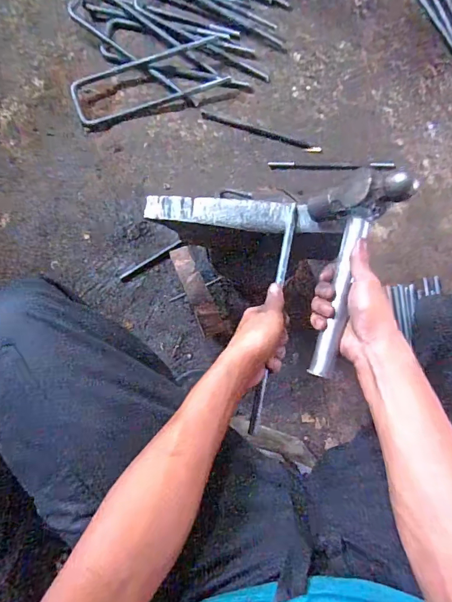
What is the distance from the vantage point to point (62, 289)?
2.810 ft

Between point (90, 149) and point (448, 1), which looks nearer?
point (90, 149)

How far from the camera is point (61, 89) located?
3.058ft

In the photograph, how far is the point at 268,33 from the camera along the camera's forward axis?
0.99 metres

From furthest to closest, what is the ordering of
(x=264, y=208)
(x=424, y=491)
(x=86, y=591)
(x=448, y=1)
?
(x=448, y=1) > (x=264, y=208) > (x=424, y=491) > (x=86, y=591)

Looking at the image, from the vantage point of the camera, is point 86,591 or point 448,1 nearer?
point 86,591

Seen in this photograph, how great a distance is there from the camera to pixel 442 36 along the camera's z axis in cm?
106.2

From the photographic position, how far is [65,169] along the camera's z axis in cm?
91.2

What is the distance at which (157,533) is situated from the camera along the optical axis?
0.32 m

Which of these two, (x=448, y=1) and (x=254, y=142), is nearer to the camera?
(x=254, y=142)

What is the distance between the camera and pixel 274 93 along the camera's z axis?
97.4 cm

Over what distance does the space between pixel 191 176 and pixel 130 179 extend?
13.9cm

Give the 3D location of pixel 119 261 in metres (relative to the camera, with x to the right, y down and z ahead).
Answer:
(-0.236, -0.088, 0.884)

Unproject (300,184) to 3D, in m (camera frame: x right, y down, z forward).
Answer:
(0.175, -0.272, 0.931)

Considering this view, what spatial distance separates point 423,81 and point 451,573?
110.3cm

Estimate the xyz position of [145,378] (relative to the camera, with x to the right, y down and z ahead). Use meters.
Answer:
(-0.172, 0.167, 0.854)

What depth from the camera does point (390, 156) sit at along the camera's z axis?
994 millimetres

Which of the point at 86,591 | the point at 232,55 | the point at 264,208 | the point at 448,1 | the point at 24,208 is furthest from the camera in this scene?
the point at 448,1

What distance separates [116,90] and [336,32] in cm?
58.1

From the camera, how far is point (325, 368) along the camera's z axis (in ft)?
1.45

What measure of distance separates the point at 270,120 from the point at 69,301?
63.7cm

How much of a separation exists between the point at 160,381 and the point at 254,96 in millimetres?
707

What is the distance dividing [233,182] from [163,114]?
0.743ft
